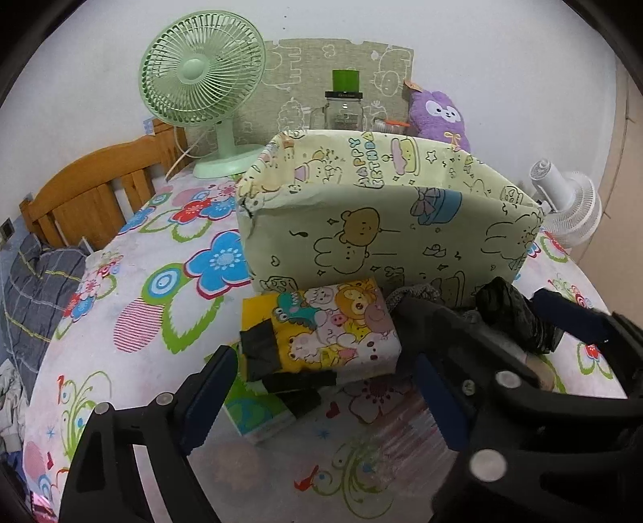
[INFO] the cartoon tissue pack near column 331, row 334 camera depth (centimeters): 11.3
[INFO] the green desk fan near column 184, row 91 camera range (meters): 0.248
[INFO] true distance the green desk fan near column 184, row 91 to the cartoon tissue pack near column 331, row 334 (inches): 16.0
